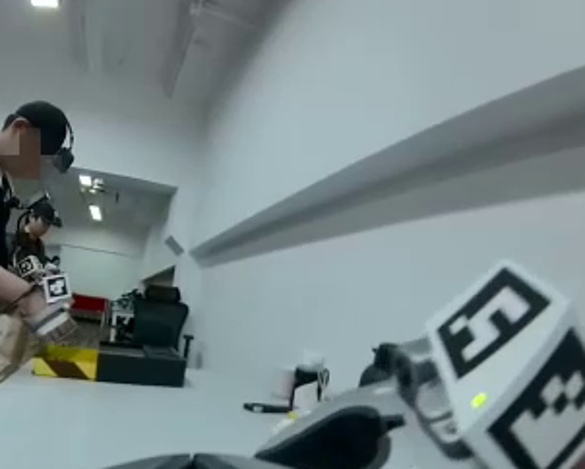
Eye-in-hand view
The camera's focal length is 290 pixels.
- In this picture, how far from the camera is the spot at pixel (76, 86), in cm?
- Depth: 225.9cm.
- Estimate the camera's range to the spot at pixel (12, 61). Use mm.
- 1895mm or so.
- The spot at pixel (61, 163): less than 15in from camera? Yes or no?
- no
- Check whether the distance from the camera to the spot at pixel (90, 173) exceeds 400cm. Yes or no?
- no
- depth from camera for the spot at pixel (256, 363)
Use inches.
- The spot at pixel (256, 363) sits about 52.3in away.
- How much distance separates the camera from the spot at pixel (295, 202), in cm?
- Looks like 126.5cm.
